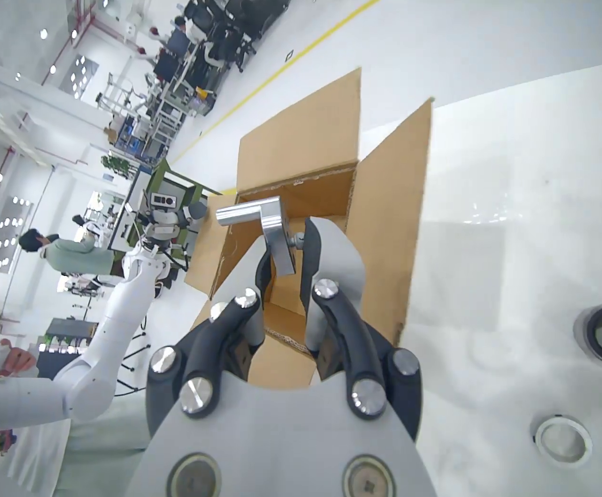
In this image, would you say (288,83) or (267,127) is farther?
(288,83)

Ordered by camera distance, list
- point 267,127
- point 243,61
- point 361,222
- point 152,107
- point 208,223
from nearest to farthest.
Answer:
1. point 361,222
2. point 267,127
3. point 208,223
4. point 243,61
5. point 152,107

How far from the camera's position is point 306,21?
2.192 meters

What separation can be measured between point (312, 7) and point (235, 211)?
10.865 feet

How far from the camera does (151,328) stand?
9.618 feet

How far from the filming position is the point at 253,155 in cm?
43.3

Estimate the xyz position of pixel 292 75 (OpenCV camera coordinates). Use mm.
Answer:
(-87, -1693, 2098)

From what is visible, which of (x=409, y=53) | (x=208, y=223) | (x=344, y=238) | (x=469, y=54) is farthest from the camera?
(x=409, y=53)

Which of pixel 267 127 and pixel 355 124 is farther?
pixel 267 127

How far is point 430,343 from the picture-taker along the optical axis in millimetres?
318

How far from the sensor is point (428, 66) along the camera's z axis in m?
1.101

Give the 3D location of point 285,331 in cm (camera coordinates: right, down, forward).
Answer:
(-2.4, 12.0, 33.6)

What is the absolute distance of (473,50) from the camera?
3.100 ft

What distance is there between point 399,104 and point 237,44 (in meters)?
3.435

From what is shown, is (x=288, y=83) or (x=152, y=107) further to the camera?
(x=152, y=107)

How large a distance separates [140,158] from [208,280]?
6.405 m

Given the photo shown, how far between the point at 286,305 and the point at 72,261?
2.399 m

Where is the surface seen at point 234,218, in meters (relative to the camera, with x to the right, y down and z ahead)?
(-0.037, -0.016, 0.122)

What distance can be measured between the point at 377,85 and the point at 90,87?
6995 millimetres

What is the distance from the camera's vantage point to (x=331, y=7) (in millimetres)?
1929

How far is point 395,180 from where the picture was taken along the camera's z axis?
180 mm

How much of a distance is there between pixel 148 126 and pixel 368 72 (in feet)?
18.411

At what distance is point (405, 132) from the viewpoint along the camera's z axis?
0.175 metres
